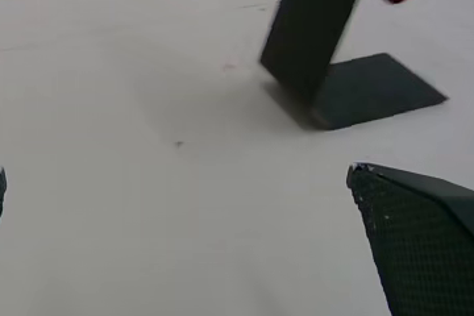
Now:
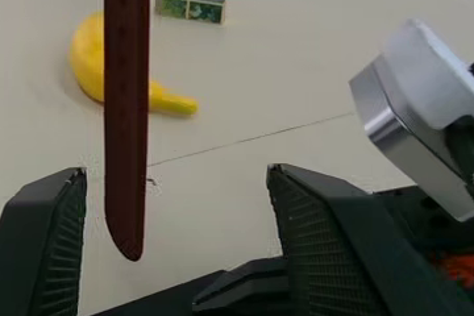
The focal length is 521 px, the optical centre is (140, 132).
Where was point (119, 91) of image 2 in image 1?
moved
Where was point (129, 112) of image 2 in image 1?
moved
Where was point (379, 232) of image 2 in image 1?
on the gripper
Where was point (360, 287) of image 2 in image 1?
on the gripper
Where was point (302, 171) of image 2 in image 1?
on the gripper
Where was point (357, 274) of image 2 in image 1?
on the gripper
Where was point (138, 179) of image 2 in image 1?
moved
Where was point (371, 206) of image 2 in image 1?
on the gripper
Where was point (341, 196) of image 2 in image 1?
on the gripper
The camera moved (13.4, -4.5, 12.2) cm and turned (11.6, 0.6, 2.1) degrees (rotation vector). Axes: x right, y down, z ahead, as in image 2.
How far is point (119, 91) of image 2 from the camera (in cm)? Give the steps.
Same point in image 1: it moved, so can't triangulate
Depth by eye ≈ 11.3 cm
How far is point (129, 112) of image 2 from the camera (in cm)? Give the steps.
Same point in image 1: it moved, so can't triangulate
Depth by eye ≈ 11.3 cm
